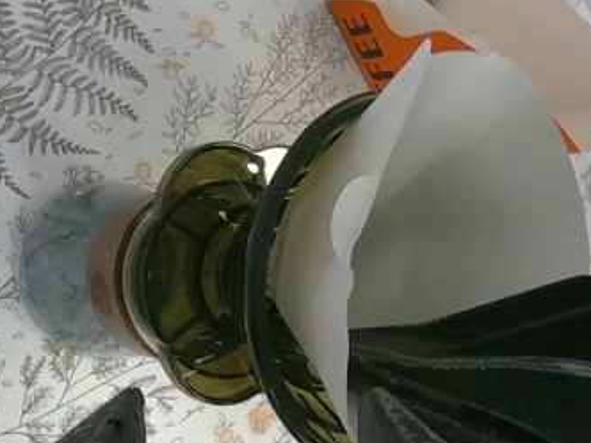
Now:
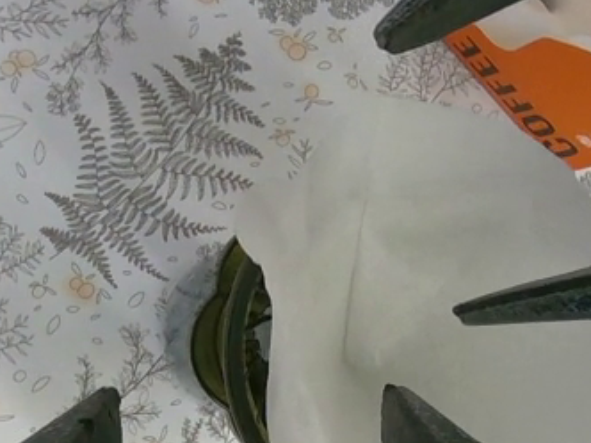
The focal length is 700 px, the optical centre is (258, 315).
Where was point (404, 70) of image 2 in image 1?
[294, 32]
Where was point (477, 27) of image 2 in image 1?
[377, 6]
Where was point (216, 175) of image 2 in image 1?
[96, 92]
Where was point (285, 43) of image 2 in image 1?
out of view
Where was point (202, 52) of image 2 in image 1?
out of view
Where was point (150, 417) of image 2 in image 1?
out of view
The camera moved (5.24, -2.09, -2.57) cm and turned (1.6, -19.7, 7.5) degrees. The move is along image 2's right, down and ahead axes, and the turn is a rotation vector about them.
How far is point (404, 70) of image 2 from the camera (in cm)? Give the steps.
In image 1: (294, 32)
Lens distortion: small
Corrected for the turn = (294, 32) rotated by (-1.6, 19.7, -7.5) degrees = (507, 17)
Shift in x = 507 − 404 = 103 px
Pixels from centre = 507 − 258 = 249 px
Depth = (focal length × move right − pixels from centre × move ahead) ÷ shift = (700 × 5.24 − 249 × (-2.57)) ÷ 103 = (3668 − (-639.93)) ÷ 103 = 4307.93 ÷ 103 = 41.8 cm
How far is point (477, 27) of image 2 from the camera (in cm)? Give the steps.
In image 1: (377, 6)
Lens distortion: small
Corrected for the turn = (377, 6) rotated by (-1.6, 19.7, -7.5) degrees = (600, -36)
Shift in x = 600 − 477 = 123 px
Pixels from centre = 600 − 258 = 342 px
Depth = (focal length × move right − pixels from centre × move ahead) ÷ shift = (700 × 5.24 − 342 × (-2.57)) ÷ 123 = (3668 − (-878.94)) ÷ 123 = 4546.94 ÷ 123 = 37.0 cm
